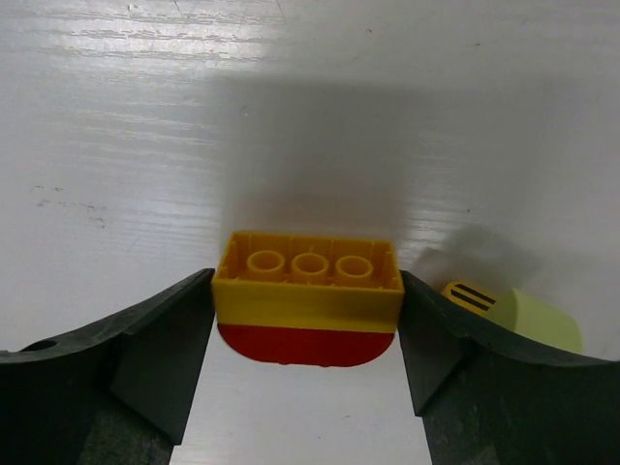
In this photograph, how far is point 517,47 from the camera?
115 millimetres

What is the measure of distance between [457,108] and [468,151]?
16 millimetres

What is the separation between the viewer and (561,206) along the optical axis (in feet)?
0.465

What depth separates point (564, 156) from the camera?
132 millimetres

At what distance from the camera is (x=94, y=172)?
0.138m

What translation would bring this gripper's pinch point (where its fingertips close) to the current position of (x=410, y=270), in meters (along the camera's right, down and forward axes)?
(0.044, -0.002, 0.009)

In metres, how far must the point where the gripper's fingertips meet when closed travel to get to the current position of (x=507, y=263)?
0.084

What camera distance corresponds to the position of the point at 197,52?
4.60 inches

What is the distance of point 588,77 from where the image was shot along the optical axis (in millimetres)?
119

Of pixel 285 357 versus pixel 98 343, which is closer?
pixel 98 343

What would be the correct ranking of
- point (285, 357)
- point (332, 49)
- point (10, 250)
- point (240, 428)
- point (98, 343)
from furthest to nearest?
point (240, 428)
point (10, 250)
point (285, 357)
point (332, 49)
point (98, 343)

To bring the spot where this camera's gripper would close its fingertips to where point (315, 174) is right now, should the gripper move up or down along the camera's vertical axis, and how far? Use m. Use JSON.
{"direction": "up", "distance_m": 0.039}

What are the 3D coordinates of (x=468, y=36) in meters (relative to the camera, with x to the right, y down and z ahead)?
(0.045, -0.058, 0.114)

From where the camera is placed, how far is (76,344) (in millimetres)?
76

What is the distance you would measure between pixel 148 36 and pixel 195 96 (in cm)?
2.1

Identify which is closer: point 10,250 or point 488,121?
point 488,121

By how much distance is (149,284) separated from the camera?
16.4 centimetres

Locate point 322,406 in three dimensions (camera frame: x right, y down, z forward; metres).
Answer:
(0.002, 0.096, 0.206)

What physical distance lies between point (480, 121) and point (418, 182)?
1.13 inches

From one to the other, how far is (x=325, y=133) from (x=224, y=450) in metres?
0.205

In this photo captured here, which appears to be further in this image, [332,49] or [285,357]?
[285,357]

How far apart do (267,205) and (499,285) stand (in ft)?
0.338

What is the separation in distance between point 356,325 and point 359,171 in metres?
0.054

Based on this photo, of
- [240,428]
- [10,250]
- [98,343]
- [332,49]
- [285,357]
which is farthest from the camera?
[240,428]

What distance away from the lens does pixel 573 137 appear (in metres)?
0.128

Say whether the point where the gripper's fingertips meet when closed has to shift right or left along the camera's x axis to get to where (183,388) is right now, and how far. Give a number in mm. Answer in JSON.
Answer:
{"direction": "left", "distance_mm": 35}

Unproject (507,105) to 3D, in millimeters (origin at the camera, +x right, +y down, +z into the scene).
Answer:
(62, -41, 123)
